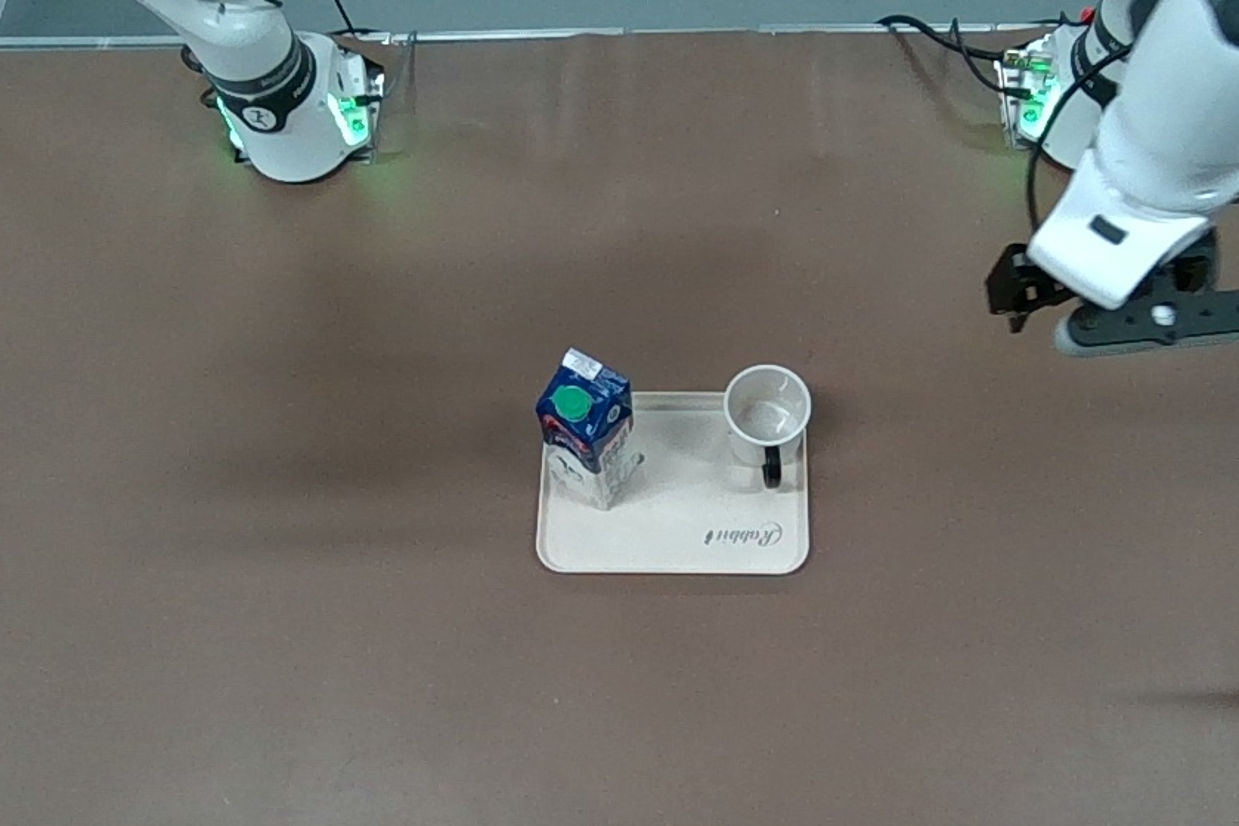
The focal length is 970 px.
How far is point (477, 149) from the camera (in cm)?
129.3
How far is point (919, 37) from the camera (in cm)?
134.8
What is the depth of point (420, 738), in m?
1.03
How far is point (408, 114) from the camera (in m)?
1.32
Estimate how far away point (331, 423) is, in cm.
116.4
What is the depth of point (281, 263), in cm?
124.2
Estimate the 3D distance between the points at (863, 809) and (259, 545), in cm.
72.9
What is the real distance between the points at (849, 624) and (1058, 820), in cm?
28.4
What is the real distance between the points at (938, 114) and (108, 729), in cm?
124.8
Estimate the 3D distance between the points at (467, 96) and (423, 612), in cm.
71.2
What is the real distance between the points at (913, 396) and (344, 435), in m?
0.68
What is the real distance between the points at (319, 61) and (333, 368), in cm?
39.1
